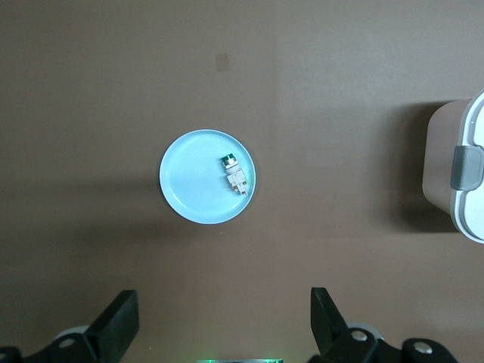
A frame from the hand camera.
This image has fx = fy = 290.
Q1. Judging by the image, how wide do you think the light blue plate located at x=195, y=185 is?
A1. 18.5cm

